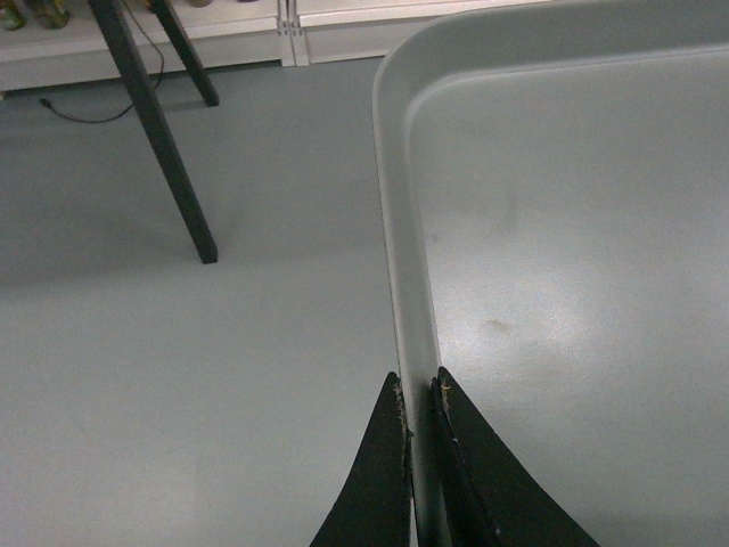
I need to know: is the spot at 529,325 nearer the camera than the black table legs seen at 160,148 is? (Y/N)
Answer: Y
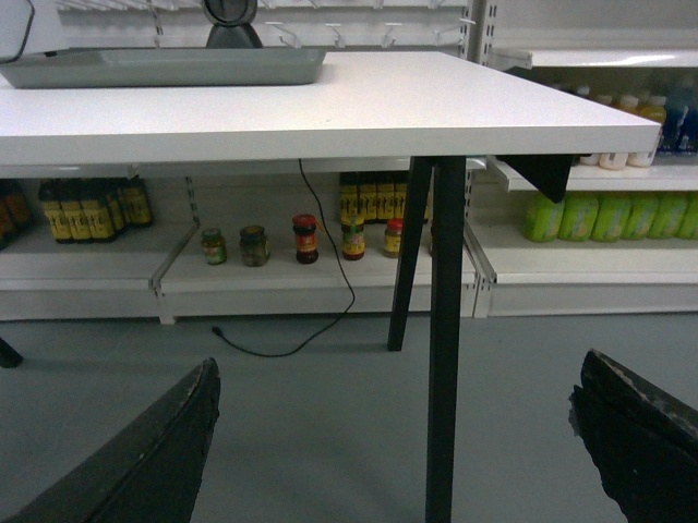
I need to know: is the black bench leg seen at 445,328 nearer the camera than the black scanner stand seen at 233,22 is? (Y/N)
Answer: Y
